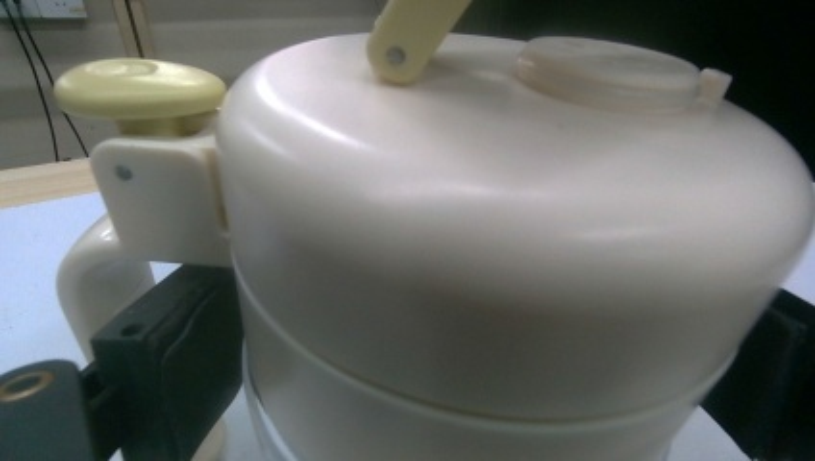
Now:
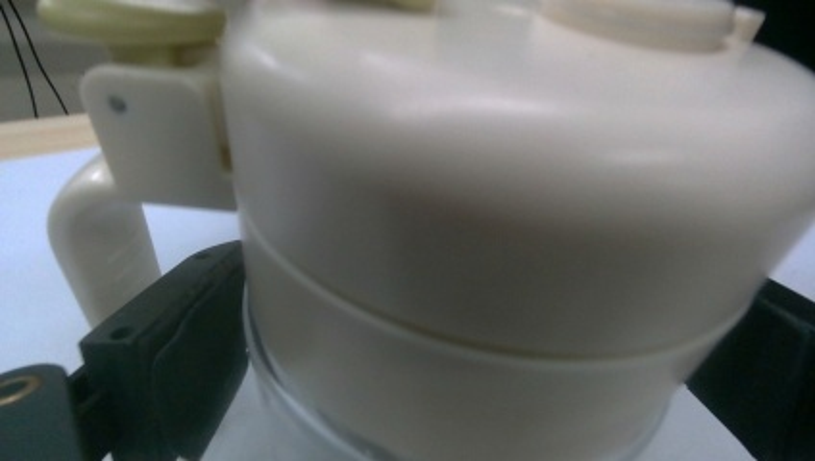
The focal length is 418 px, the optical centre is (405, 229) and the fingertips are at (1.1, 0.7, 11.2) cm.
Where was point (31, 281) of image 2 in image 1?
[37, 331]
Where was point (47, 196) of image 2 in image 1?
[62, 239]
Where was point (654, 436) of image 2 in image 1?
out of view
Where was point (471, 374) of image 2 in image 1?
[465, 435]
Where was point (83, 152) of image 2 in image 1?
[97, 195]
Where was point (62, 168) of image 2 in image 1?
[78, 210]
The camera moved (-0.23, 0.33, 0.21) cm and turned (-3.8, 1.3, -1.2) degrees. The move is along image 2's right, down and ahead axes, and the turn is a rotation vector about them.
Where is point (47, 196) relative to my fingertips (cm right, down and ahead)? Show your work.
In image 1: (62, 239)
Lens distortion: small
Without the rotation = (62, 239) rotated by (3.8, -1.3, 1.2) degrees = (46, 204)
Parallax in y = 204 - 196 = 8 px, too small to triangulate
Depth by eye ≈ 19.1 cm
Right of the camera ≈ -16.6 cm
Down from the camera ≈ -1.5 cm
From the fingertips = (right, down, depth) - fingertips = (-16.6, -1.5, 19.1) - (1.1, 0.7, 11.2) = (-17.7, -2.2, 7.9) cm
Between the fingers? no
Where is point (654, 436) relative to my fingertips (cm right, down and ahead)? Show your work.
In image 1: out of view, so can't triangulate
Depth by eye ≈ 13.0 cm
Right of the camera = (x - centre x) · depth / focal length = (654 - 405) · 13.0 / 418 = 7.7 cm
Down from the camera = (y - centre y) · depth / focal length = (436 - 229) · 13.0 / 418 = 6.4 cm
From the fingertips = (right, down, depth) - fingertips = (7.7, 6.4, 13.0) - (1.1, 0.7, 11.2) = (6.6, 5.7, 1.8) cm
Between the fingers? no
